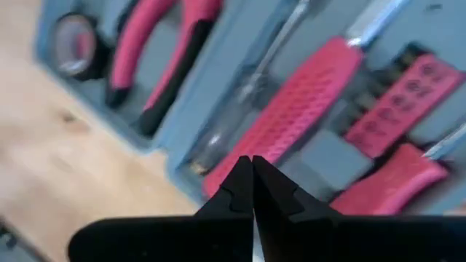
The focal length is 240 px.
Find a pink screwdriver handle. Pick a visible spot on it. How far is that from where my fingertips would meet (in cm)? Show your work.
Where the fingertips would meet: pixel (255, 172), depth ~ 10.9 cm
Pink screwdriver handle: pixel (292, 109), depth ~ 12.2 cm
Ahead = object depth - fingertip depth = 12.2 - 10.9 = 1.3 cm
Right of the fingertips ~ 2.0 cm
Down from the fingertips ~ -3.0 cm
Total distance = sqrt(ahead**2 + right**2 + down**2) = sqrt(1.3**2 + 2.0**2 + (-3.0)**2) = 3.8 cm
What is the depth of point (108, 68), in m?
0.157
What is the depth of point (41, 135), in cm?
22.0
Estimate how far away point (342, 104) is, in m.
0.128
